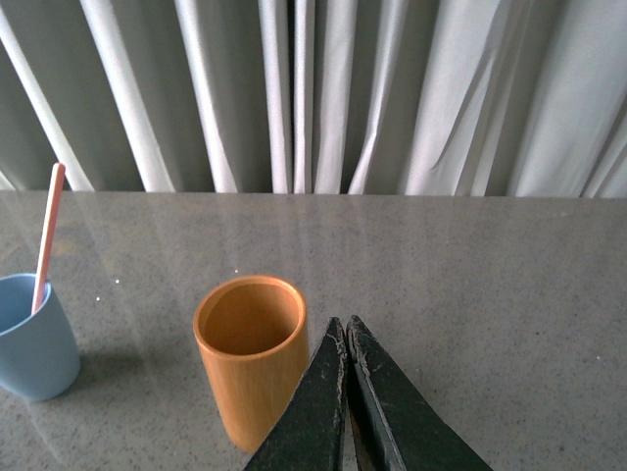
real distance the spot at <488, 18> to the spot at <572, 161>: 11 inches.
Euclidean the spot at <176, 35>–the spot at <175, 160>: 8 inches.
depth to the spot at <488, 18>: 19 inches.
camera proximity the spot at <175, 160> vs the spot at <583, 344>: The spot at <583, 344>.
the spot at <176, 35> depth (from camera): 22 inches.
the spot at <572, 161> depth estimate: 23 inches.
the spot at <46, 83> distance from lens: 23 inches.
